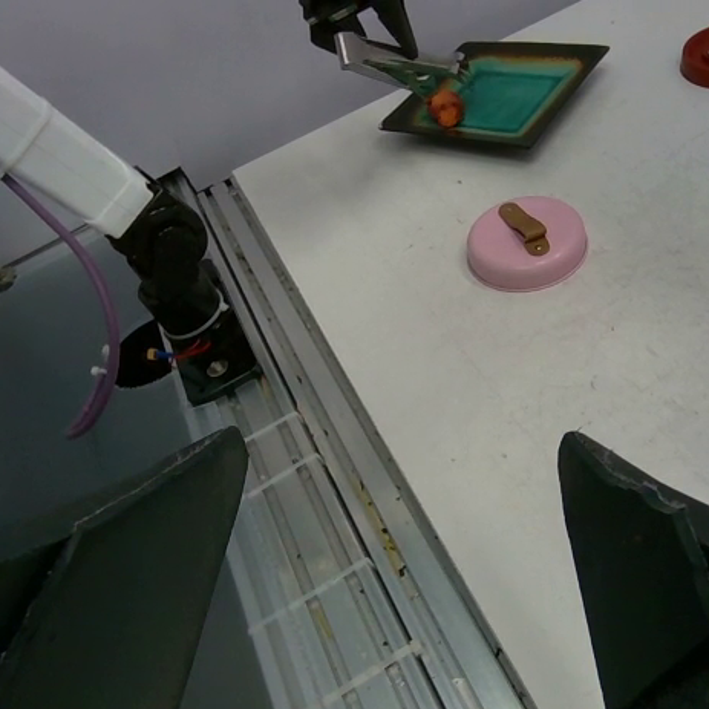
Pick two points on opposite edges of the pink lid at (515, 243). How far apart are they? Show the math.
Real size: about 10.4 cm
Edges: (469, 243), (587, 243)
Size in pixels = 587 - 469 = 118 px
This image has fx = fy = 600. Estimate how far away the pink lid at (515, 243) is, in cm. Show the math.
Depth = focal length * real size / size in pixels = 600 * 10.4 / 118 = 52.9 cm
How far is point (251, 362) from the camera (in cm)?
54.6
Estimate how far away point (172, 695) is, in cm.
10.9
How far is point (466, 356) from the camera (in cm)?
49.7
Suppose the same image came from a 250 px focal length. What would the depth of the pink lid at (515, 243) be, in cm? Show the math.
Depth = focal length * real size / size in pixels = 250 * 10.4 / 118 = 22.0 cm
